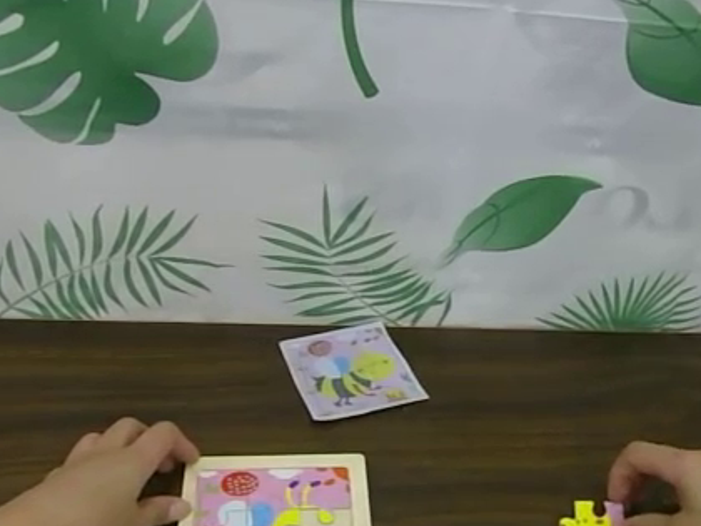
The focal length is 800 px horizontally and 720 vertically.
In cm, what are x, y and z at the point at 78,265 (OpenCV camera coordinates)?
(-18.6, 0.2, 55.7)

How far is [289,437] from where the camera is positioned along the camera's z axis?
0.52 meters

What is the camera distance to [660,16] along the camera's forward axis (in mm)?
468

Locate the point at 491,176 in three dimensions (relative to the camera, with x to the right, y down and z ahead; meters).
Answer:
(0.095, -0.065, 0.532)

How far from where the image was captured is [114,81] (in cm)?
46.8

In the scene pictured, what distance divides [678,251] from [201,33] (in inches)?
15.11

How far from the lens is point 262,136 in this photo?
1.645ft

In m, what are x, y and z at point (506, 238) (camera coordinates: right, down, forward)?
(0.112, -0.020, 0.569)

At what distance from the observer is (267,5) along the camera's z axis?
44.4 cm

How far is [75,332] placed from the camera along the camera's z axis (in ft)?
1.92

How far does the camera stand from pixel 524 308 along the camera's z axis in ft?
2.03

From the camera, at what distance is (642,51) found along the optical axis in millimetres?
481

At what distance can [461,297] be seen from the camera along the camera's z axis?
606 millimetres

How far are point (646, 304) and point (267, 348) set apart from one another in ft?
0.99
